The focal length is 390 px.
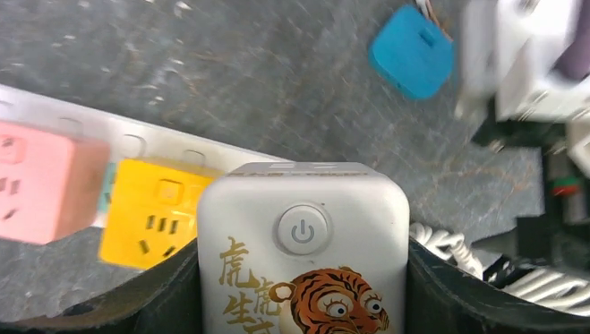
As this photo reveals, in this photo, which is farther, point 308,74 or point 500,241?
point 308,74

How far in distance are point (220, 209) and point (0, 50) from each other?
11.02 inches

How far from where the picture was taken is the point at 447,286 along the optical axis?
0.085m

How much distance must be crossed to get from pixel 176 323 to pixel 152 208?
0.445 ft

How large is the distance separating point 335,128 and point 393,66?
2.63 inches

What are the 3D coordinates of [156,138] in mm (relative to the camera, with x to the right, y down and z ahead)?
(-95, -19, 271)

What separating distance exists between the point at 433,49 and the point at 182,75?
0.656 feet

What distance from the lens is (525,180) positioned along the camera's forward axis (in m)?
0.344

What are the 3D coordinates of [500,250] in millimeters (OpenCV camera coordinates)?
(124, 50, 226)

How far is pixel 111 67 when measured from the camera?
0.969ft

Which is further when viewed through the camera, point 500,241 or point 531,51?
point 500,241

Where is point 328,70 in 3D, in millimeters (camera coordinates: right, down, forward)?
(27, -78, 317)

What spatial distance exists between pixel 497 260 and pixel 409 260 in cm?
28.8

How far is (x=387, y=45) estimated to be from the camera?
0.307 metres

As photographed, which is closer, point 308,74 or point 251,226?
point 251,226

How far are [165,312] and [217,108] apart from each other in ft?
0.781

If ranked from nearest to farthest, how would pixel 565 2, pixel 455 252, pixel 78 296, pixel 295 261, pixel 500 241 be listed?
1. pixel 295 261
2. pixel 565 2
3. pixel 500 241
4. pixel 78 296
5. pixel 455 252

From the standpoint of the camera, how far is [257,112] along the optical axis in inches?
12.22

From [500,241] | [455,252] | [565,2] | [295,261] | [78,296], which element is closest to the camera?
[295,261]

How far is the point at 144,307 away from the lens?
75 mm

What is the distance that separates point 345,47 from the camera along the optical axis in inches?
12.55

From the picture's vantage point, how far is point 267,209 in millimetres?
101

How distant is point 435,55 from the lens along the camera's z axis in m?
0.313
